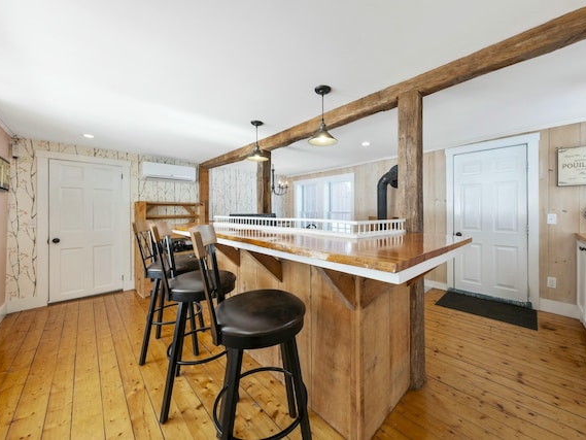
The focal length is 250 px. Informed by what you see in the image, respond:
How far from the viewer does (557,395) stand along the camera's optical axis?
61.5 inches

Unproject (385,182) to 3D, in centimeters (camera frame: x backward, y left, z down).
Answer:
(-410, -155, -61)

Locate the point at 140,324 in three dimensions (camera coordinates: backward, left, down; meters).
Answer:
(-2.88, 1.64, 1.13)

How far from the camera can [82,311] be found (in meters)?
3.32

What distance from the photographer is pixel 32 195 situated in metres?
3.52

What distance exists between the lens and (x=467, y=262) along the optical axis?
3.46 m

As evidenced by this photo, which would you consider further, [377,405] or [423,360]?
[423,360]

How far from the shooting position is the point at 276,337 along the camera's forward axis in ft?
3.48

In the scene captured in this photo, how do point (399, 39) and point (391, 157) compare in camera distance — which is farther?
point (391, 157)

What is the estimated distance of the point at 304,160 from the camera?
16.0ft

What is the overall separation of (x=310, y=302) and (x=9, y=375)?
2337 millimetres

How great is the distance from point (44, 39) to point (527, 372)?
3.89 metres

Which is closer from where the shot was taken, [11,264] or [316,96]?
[316,96]

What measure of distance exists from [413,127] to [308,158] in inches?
119

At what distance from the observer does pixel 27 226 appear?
11.5 ft

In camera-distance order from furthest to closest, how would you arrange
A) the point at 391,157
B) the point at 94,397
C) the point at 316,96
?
the point at 391,157 → the point at 316,96 → the point at 94,397

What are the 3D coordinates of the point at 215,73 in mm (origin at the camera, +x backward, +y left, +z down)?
(-1909, 557, -1077)

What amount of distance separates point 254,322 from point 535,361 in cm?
240

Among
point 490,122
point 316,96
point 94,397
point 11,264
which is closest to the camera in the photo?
point 94,397

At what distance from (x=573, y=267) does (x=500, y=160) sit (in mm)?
1469

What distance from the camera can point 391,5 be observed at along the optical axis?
1236 mm

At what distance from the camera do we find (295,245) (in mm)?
1124

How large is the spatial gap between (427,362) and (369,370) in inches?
41.5
